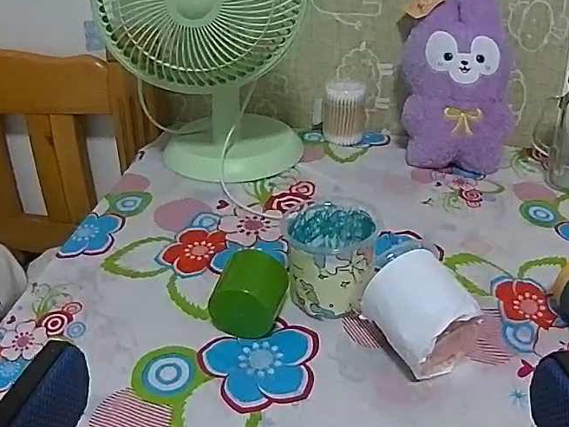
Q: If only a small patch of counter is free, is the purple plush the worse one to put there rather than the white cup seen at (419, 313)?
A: yes
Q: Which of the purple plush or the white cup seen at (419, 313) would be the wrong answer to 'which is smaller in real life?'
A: the purple plush
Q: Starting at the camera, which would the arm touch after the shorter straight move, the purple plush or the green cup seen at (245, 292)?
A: the green cup
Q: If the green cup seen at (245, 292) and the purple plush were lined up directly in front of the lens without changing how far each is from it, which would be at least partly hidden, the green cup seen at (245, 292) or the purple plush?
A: the purple plush
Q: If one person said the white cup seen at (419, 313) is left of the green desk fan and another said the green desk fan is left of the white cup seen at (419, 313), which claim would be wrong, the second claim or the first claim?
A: the first claim
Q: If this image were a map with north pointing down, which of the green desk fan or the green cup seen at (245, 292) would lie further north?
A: the green cup
